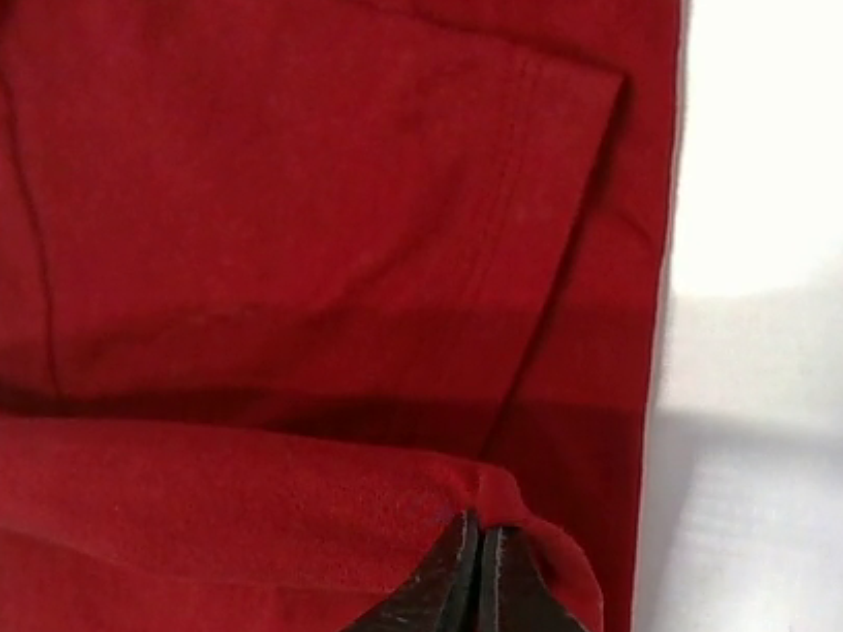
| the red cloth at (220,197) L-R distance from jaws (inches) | left by 2.9 |
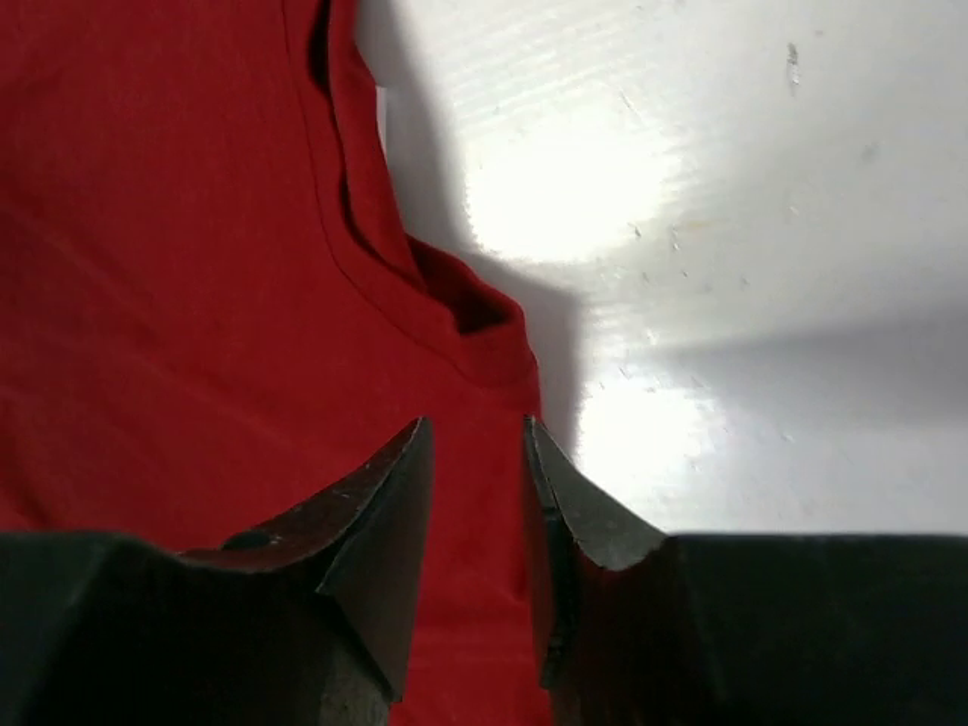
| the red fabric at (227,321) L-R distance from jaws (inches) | left by 4.7 |
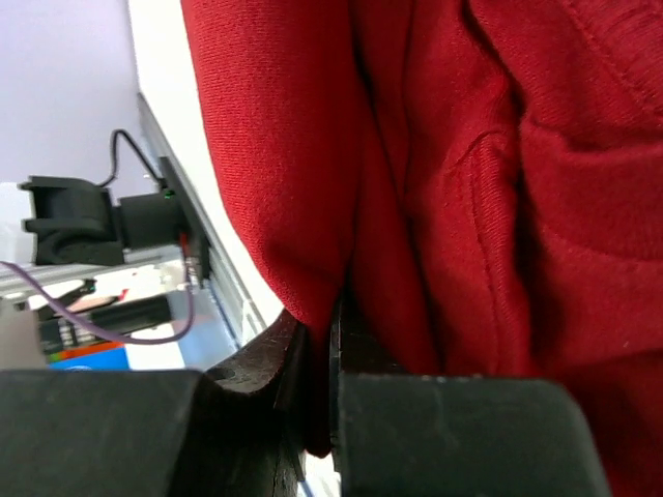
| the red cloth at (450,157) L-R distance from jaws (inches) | right by 1.2 |
